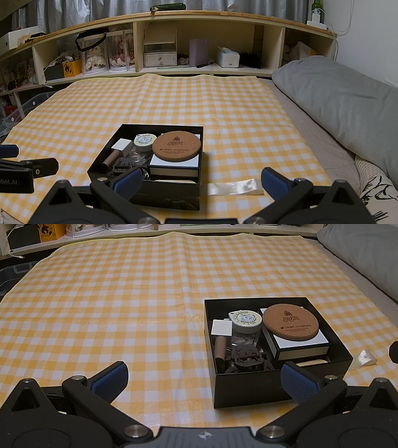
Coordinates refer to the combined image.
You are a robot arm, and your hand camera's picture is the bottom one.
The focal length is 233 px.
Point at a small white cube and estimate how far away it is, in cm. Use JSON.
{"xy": [221, 327], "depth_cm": 35.6}
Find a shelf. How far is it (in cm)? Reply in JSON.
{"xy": [174, 229], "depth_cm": 80.3}
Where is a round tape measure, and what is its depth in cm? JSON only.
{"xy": [244, 318], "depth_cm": 38.6}
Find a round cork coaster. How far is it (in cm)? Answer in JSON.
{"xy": [291, 321], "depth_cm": 36.4}
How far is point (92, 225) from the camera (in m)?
0.806
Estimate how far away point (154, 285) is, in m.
0.545
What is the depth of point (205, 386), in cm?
32.5
